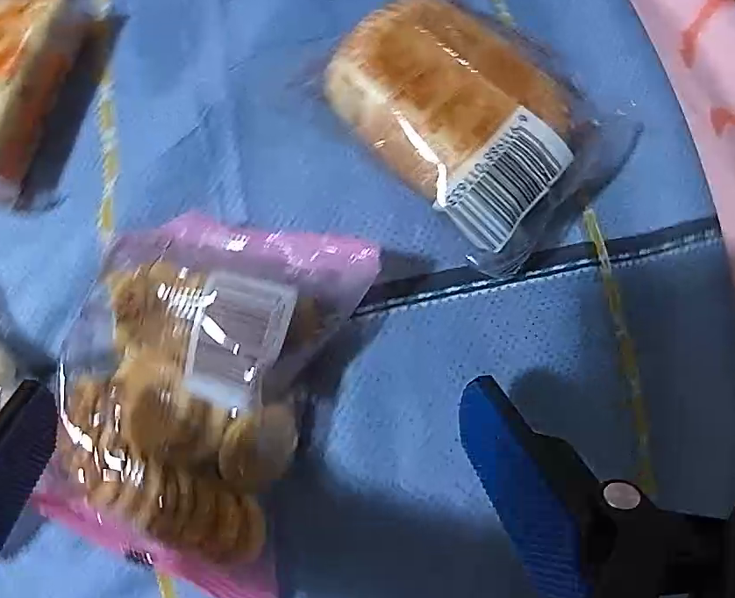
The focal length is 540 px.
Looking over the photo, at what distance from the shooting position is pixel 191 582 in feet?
0.43

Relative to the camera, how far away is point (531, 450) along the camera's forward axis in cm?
9.3

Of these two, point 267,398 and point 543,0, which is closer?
point 267,398

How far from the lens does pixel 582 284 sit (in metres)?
0.17

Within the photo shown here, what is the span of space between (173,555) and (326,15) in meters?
0.19

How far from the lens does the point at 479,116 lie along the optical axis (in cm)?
13.9

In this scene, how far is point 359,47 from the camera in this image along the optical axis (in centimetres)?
14.4

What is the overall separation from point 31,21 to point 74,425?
13.8 centimetres

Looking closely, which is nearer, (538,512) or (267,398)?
(538,512)

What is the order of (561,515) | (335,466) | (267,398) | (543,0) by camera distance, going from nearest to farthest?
(561,515) < (267,398) < (335,466) < (543,0)

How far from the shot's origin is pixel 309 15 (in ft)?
0.59

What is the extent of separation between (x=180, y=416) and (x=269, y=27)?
5.45 inches

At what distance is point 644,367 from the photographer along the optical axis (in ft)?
0.53

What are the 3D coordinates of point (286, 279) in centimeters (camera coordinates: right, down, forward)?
(-1.9, -0.5, 12.9)

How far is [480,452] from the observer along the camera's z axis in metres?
0.11

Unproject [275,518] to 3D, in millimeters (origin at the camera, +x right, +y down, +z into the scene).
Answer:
(-24, 64, 148)

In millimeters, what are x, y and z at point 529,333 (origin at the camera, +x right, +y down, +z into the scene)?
(50, 11, 162)

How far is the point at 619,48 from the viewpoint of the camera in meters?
0.18

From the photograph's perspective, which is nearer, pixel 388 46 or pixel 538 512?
pixel 538 512

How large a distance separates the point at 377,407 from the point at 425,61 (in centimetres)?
9.9

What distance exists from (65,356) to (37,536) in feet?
0.20

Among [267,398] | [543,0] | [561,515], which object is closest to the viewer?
[561,515]

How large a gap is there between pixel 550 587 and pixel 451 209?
94 millimetres
